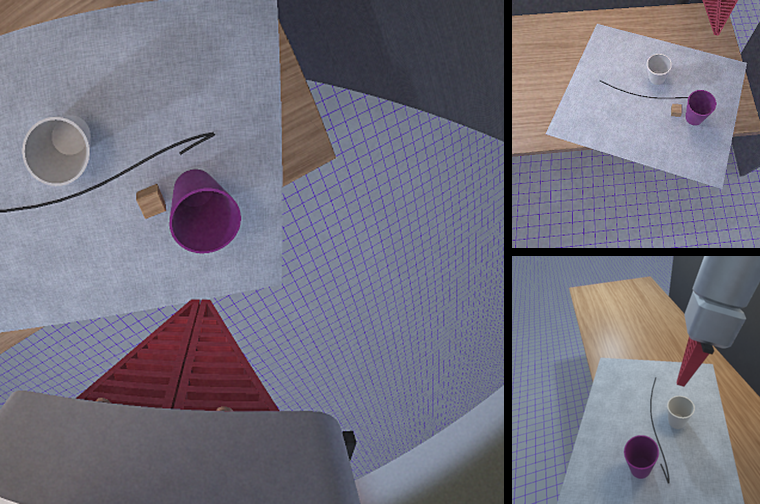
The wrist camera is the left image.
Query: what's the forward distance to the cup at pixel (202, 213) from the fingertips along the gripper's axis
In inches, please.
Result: It's 11.8 in.
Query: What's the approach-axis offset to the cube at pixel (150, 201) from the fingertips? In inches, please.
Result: Still 10.7 in.
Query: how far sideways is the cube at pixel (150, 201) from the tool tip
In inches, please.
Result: 3.8 in to the left, roughly.
